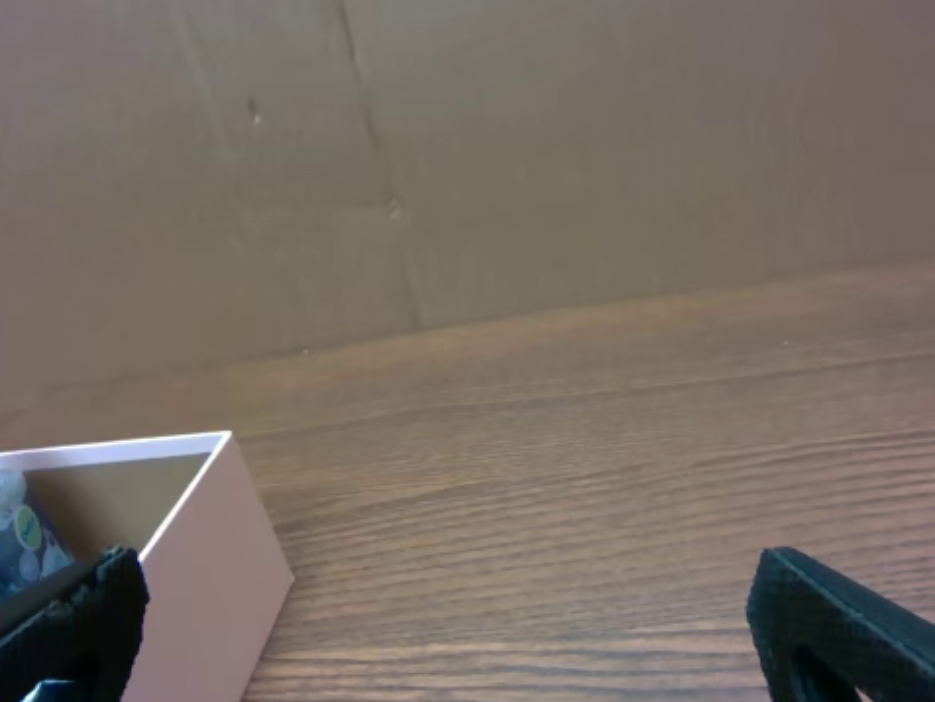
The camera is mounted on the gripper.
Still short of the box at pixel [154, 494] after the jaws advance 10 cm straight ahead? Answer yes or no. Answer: yes
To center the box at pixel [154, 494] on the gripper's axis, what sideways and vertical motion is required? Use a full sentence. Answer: The in-plane displacement from the gripper axis to the box at pixel [154, 494] amounts to 157 mm left and 144 mm down.
